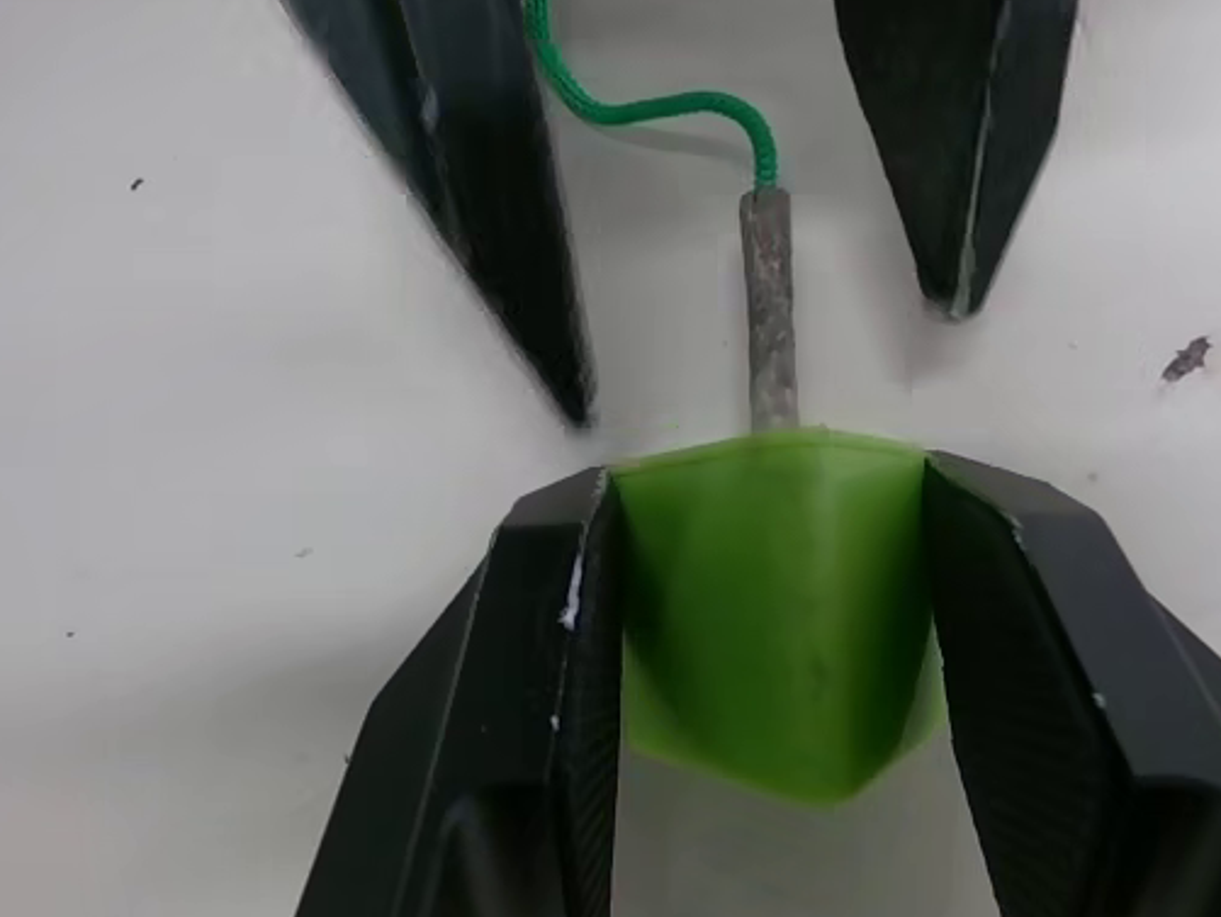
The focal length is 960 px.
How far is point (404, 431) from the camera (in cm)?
10.4
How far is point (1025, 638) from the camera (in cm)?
6.8
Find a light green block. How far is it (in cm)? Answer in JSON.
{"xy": [777, 611], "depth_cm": 8.0}
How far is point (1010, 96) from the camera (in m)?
0.079
